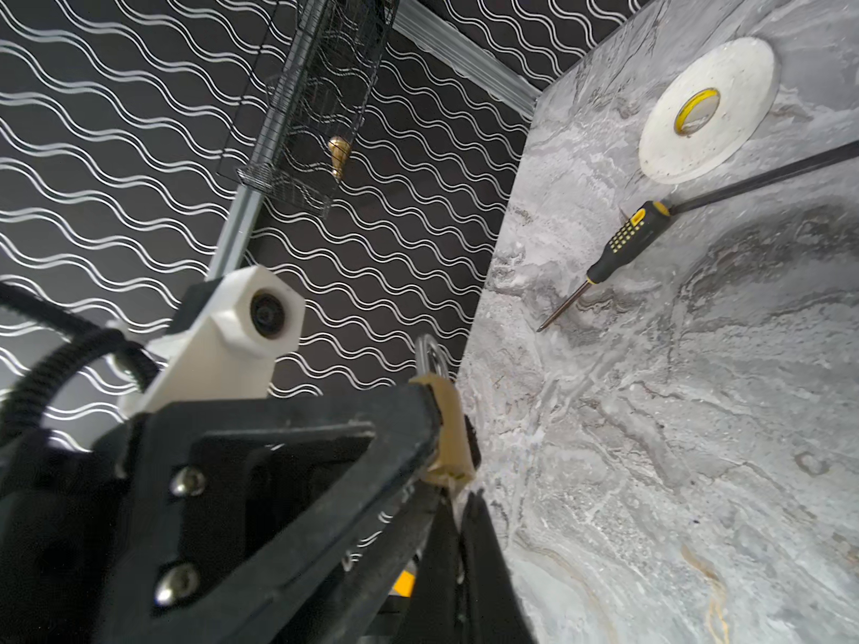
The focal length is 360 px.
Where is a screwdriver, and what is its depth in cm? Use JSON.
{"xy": [648, 222], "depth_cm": 32.2}
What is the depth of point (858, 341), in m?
0.20
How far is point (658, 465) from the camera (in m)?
0.28
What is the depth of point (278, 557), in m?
0.08
